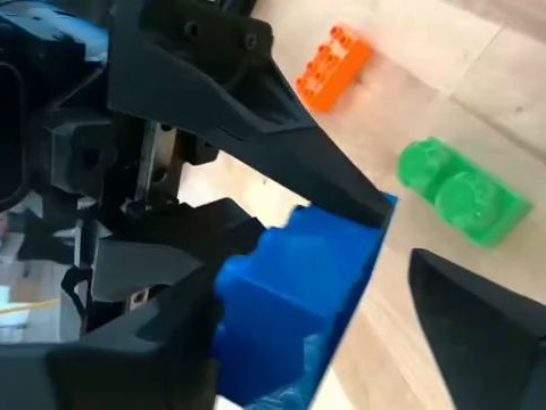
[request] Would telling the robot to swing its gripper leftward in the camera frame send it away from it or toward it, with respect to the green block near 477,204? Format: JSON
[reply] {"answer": "away from it"}
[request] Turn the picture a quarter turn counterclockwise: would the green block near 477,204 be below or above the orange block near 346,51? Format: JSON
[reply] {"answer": "above"}
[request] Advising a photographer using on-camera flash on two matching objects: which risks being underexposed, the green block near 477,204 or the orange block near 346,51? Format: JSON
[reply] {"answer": "the orange block"}
